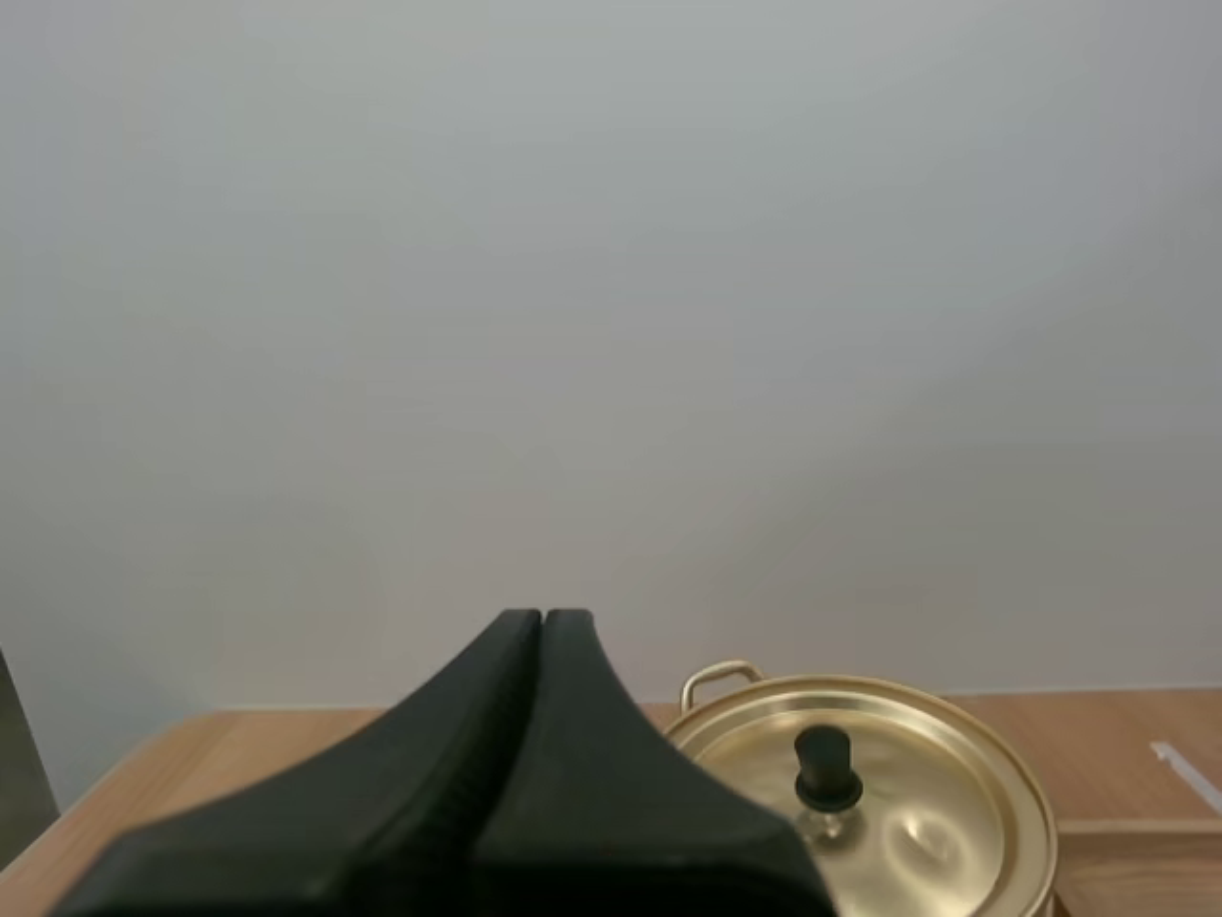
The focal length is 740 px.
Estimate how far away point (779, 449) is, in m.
0.481
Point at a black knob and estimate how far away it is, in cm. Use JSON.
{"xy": [829, 784], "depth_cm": 30.8}
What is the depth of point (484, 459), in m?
0.490
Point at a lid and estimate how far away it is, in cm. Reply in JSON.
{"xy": [919, 812], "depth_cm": 32.2}
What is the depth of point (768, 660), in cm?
52.8
